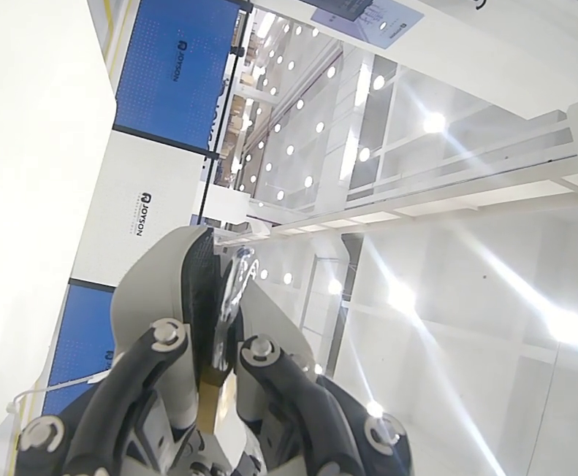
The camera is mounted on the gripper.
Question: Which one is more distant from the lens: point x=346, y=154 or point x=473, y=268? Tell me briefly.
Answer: Farther: point x=346, y=154

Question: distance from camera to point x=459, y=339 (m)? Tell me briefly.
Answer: Close to 6.71m.

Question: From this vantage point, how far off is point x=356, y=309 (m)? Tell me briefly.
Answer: Looks like 8.26m.

